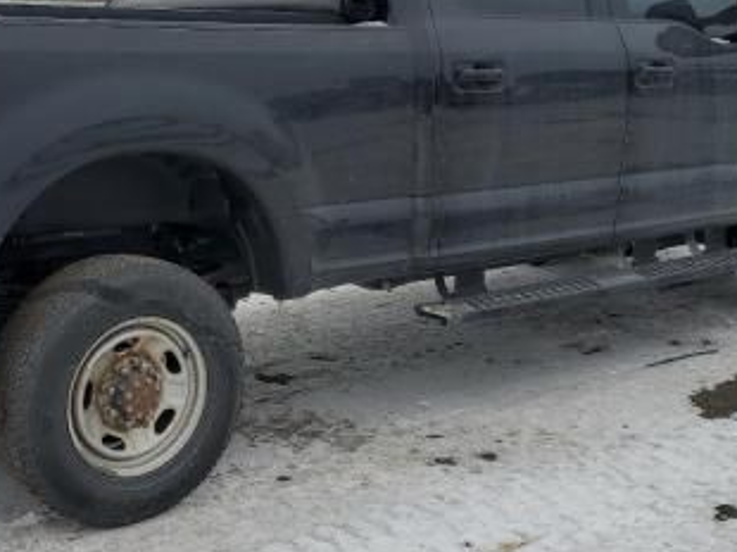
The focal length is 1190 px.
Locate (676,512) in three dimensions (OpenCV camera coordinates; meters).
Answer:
(0.92, 0.71, 3.73)

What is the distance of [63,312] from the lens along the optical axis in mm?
3295

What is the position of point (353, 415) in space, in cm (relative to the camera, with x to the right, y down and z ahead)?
(-6, 53, 456)

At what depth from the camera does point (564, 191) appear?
466 centimetres

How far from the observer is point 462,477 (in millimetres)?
3966

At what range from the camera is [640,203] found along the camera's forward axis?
5015 mm

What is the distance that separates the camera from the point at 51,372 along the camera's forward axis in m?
3.27

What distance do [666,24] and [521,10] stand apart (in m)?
0.89

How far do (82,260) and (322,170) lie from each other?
2.73 ft

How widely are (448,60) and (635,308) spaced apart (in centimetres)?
265

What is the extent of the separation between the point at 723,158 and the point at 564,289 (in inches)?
46.4

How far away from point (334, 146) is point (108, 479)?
1284 mm

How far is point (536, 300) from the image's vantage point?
4581 mm

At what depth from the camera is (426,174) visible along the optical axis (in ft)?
13.7

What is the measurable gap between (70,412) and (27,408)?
15 centimetres

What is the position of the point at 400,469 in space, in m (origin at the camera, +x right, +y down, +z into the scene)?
(0.10, 0.64, 4.01)

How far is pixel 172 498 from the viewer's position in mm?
3596

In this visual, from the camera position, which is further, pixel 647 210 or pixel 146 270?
pixel 647 210

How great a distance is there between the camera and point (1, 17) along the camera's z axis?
313 centimetres

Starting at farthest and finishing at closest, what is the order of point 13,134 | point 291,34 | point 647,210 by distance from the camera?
point 647,210 > point 291,34 > point 13,134

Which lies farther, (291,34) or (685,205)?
(685,205)

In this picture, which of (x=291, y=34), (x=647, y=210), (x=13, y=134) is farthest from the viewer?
(x=647, y=210)

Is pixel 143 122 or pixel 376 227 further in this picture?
pixel 376 227
